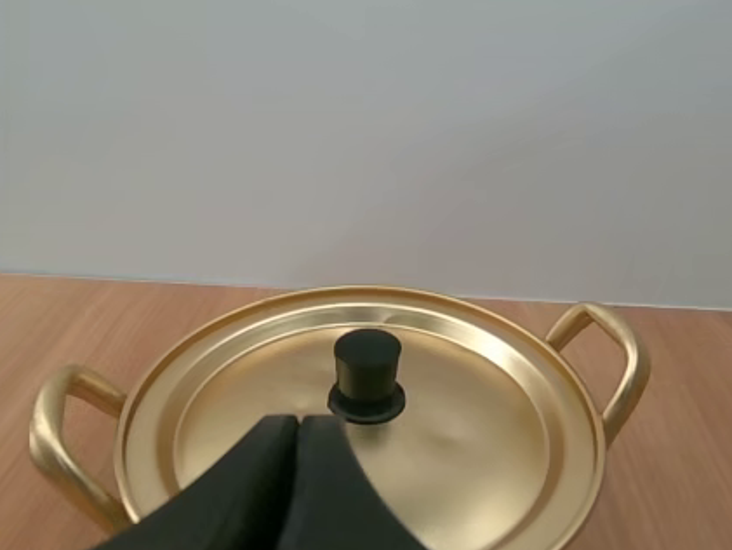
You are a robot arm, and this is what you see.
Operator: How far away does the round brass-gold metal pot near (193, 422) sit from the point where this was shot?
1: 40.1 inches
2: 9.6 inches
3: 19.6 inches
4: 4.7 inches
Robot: 2
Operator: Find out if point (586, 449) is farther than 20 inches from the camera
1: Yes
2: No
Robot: 2
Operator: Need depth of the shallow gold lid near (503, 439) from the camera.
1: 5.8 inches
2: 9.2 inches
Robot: 2
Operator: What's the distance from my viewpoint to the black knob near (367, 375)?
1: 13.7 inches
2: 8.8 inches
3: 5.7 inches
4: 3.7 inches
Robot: 2
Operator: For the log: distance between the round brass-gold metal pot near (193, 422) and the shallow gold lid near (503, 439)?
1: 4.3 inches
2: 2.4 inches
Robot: 1
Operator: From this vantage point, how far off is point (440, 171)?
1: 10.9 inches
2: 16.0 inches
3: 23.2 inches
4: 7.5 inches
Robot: 2
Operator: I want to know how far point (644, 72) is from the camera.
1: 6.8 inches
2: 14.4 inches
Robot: 2
